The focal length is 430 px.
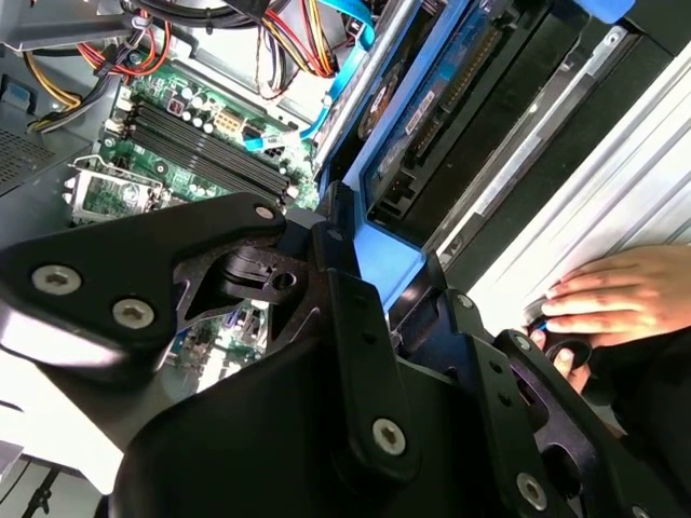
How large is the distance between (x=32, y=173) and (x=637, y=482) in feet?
1.169

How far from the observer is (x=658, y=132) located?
14.15 inches

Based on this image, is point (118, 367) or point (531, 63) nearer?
point (118, 367)

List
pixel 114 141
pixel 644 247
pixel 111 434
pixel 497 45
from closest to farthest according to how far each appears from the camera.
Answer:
pixel 111 434, pixel 497 45, pixel 114 141, pixel 644 247

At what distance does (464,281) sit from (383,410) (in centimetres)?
16.9

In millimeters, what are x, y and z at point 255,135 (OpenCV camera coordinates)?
(-70, -96, 337)

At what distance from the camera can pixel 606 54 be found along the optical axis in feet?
0.577

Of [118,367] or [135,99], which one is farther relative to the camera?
[135,99]

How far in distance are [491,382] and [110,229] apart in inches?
3.22

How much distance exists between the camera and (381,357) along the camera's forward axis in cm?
8.0

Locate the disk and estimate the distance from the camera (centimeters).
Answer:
(432,107), 13.7 centimeters

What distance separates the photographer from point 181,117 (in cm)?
33.0

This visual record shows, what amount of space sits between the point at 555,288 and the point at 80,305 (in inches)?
17.58

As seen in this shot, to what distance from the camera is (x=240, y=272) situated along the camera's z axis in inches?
4.13

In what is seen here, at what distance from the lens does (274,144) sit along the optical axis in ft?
0.972

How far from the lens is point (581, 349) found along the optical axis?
16.51 inches

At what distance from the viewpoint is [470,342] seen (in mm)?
102

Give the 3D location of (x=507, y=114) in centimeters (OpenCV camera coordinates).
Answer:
(5.1, -4.5, 13.4)
